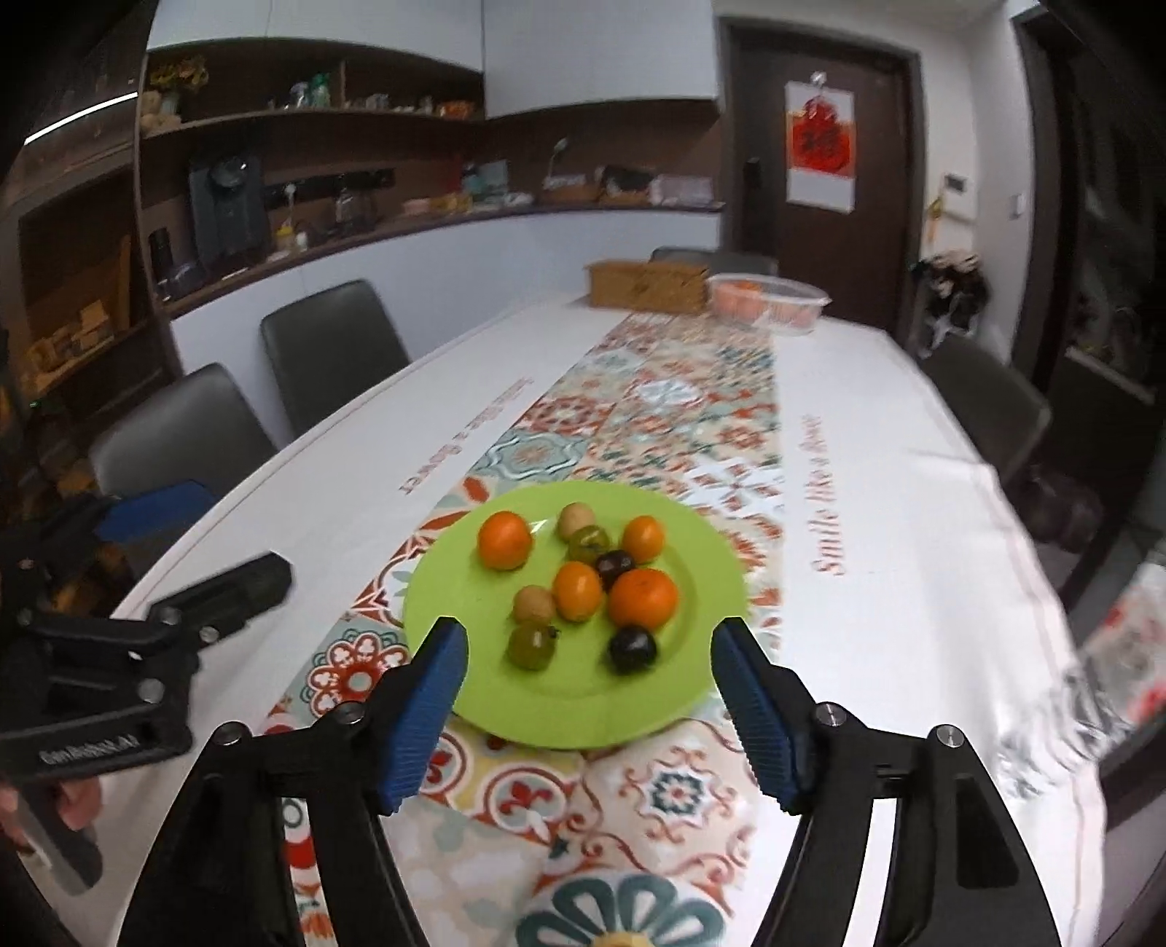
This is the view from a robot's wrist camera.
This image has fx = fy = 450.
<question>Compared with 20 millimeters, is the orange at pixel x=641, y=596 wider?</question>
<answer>Yes.</answer>
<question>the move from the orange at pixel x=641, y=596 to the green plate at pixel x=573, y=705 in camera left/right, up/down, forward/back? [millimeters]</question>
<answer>Left 38 millimeters, down 53 millimeters, back 30 millimeters.</answer>
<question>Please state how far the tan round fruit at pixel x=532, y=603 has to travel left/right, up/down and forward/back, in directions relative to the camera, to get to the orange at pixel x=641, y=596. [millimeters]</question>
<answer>Right 63 millimeters, up 6 millimeters, back 8 millimeters.</answer>
